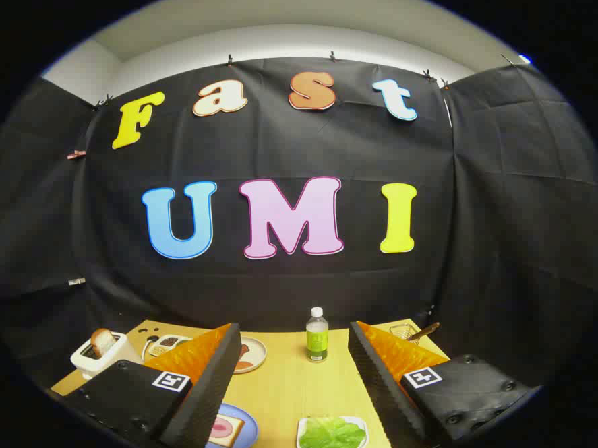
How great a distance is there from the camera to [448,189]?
831 mm

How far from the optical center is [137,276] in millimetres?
762

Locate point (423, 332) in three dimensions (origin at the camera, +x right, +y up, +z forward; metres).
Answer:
(0.365, -0.354, 0.494)

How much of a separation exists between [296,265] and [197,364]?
2.349 feet

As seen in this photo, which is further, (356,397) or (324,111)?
(324,111)

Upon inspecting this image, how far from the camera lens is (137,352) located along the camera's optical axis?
1.592ft

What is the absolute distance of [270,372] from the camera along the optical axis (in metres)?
0.489

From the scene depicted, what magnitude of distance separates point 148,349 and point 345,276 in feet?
2.677

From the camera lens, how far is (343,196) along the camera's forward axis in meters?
0.796

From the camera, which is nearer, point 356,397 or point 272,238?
point 356,397

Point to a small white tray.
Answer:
[301,440]

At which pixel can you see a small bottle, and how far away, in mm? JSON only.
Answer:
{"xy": [317, 335], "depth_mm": 513}

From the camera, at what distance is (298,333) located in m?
0.736

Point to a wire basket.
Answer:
[405, 332]

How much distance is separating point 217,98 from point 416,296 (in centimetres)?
133.0

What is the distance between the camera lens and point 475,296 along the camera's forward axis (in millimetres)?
693

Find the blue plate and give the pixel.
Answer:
(245, 440)

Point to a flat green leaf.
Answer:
[332, 437]

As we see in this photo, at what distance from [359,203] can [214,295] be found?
0.690 metres

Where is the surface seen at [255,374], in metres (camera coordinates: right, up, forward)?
(-0.123, -0.486, 0.479)

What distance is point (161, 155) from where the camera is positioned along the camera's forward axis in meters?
0.753

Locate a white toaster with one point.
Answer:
(98, 365)
